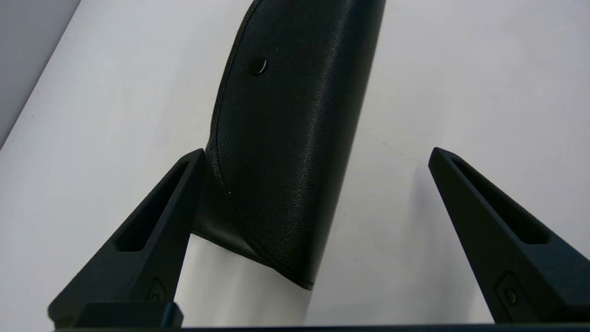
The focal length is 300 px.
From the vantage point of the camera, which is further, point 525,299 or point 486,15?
point 486,15

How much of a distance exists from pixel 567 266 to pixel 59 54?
266mm

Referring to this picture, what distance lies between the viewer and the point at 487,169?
0.157 m

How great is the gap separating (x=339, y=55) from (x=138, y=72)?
127 millimetres

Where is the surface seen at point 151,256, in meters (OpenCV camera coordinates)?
(-0.036, 0.021, 0.072)

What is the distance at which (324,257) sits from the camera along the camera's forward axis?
0.152 metres

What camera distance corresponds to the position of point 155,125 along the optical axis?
17.4 centimetres

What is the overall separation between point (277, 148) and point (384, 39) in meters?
0.105

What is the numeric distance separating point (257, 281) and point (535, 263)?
0.118 m

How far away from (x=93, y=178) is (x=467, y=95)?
0.218m

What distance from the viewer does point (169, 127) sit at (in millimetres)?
173

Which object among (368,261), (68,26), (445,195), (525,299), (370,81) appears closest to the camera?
(525,299)

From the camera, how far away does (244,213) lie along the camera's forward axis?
123mm

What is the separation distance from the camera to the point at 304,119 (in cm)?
12.8

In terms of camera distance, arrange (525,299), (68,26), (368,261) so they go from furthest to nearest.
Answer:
(68,26) > (368,261) > (525,299)

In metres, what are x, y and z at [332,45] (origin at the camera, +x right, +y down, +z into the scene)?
(0.015, -0.057, 0.135)

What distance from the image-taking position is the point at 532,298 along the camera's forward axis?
69 mm

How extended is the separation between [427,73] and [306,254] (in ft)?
0.413

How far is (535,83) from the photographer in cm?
16.6

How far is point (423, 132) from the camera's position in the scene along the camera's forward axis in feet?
0.537

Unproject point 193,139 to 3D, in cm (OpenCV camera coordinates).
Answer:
(-6.1, -1.7, 17.1)

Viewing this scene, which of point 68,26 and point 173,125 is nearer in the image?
point 173,125
